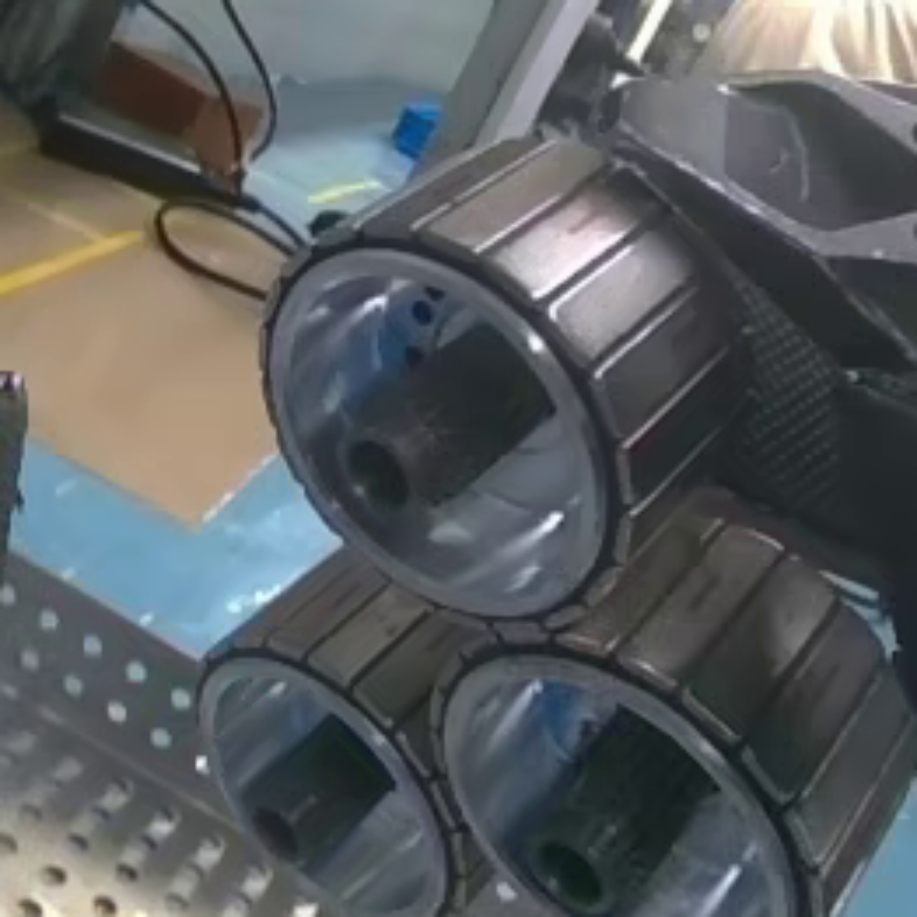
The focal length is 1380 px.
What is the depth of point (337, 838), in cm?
13.3
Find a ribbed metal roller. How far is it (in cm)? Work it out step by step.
Pixel: (516, 453)
Edge pixels: (333, 527), (674, 220)
Span in pixels = sqrt((674 - 333)^2 + (527 - 220)^2) = 459 px
Real span ≈ 3.7 cm
Depth = focal length * real span / span in pixels = 1380 * 3.7 / 459 = 11.1 cm
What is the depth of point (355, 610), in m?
0.132
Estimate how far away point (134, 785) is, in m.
0.388
